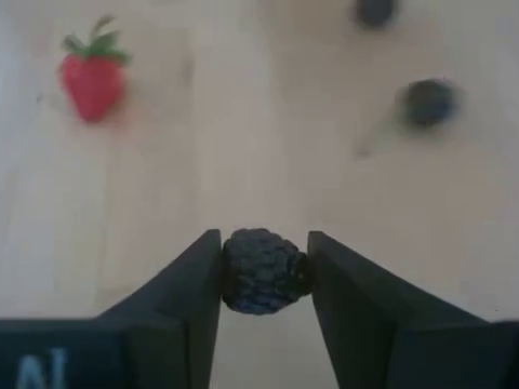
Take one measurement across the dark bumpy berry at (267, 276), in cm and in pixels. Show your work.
Actual size ≈ 2.5 cm
Edge pixels: (267, 229), (267, 313)
Size in pixels = 313 - 229 = 84 px
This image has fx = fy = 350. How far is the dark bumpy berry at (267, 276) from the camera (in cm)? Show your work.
Distance = focal length × actual size / size in pixels = 350 × 2.5 / 84 = 10.4 cm
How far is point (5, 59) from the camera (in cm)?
21.8
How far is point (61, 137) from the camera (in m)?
0.189
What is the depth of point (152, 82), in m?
0.205
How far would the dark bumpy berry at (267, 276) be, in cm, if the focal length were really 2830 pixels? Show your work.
Distance = focal length × actual size / size in pixels = 2830 × 2.5 / 84 = 84.2 cm
